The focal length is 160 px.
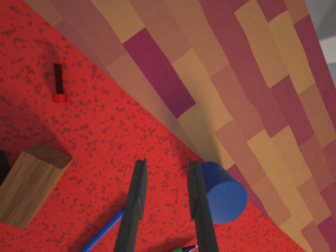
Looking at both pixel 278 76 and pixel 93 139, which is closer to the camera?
pixel 93 139

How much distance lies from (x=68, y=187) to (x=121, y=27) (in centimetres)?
17.9

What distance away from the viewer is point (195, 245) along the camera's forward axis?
0.216 meters

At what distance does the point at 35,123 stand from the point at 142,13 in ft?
0.499

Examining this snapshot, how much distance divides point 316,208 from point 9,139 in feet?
1.379

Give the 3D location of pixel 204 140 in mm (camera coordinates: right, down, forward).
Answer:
(45, 18, 193)

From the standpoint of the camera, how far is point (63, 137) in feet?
0.538

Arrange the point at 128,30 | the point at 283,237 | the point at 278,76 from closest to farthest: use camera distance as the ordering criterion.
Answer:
the point at 128,30
the point at 278,76
the point at 283,237

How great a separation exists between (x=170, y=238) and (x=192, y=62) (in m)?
0.226

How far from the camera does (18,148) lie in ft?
0.522

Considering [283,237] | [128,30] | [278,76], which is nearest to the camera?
[128,30]

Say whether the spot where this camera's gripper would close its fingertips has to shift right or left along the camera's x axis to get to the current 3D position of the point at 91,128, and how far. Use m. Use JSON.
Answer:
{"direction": "left", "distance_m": 0.081}

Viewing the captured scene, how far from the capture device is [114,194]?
0.612 ft

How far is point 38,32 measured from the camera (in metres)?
0.142

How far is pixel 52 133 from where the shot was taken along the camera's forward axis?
0.161m

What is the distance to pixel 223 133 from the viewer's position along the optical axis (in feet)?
0.639

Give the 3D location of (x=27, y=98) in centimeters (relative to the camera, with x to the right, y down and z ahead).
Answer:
(-13.5, -2.6, 15.1)

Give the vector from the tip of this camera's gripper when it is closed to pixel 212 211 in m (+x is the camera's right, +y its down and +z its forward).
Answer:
(0.046, 0.055, 0.048)

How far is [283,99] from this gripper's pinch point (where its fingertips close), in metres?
0.183

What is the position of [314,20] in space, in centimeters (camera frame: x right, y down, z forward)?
(105.6, -76.1, 113.2)

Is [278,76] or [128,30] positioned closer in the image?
[128,30]

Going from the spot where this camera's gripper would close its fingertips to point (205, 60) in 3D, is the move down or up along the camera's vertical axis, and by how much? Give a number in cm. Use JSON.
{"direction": "up", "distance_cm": 10.3}

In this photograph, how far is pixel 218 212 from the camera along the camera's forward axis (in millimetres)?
160

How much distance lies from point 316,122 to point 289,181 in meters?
0.092

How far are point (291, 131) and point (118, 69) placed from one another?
23.0 centimetres

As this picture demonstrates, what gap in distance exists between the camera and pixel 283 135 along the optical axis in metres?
0.210
